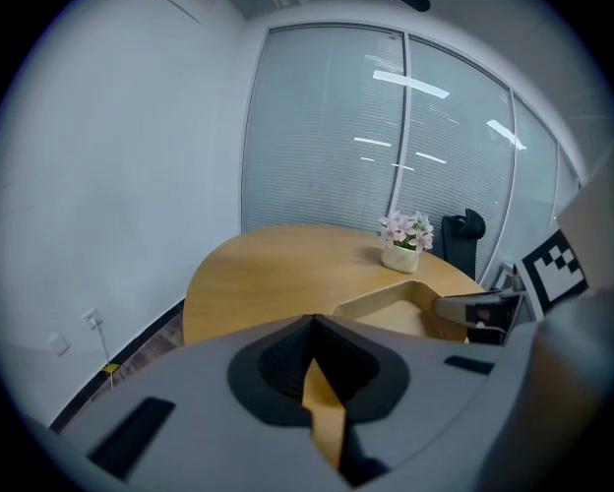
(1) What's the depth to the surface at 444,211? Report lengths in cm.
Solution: 77.5 cm
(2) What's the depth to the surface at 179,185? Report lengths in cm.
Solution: 65.6 cm
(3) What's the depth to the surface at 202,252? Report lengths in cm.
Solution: 89.7 cm
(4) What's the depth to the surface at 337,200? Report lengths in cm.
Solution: 90.6 cm
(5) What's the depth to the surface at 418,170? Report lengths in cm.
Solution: 73.5 cm
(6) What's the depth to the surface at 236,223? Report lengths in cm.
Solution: 107.3 cm
